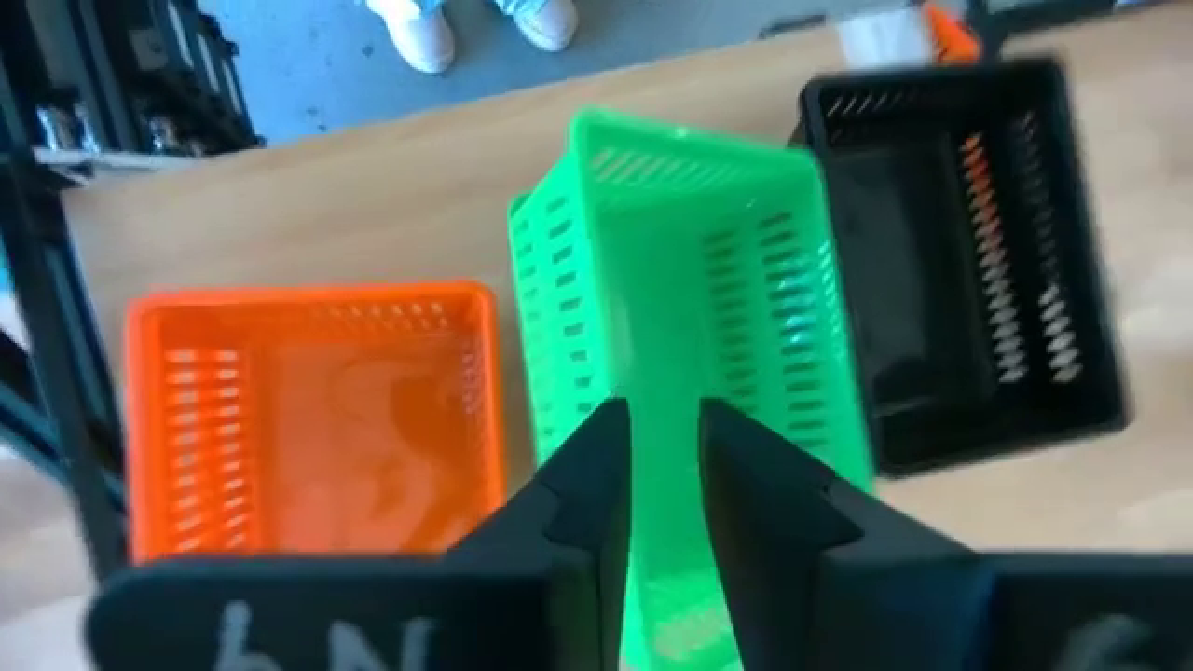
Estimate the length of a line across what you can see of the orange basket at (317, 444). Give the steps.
Actual size ≈ 11.3 cm
Edges: (131, 428), (500, 415)
Size in pixels = sqrt((500 - 131)^2 + (428 - 415)^2) = 369 px
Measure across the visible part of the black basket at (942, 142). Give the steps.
Actual size ≈ 16.2 cm
Edges: (927, 70), (1003, 450)
Size in pixels = sqrt((1003 - 927)^2 + (450 - 70)^2) = 388 px
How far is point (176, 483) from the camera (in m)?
0.195
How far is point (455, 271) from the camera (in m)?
0.261
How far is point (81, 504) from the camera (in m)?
0.209
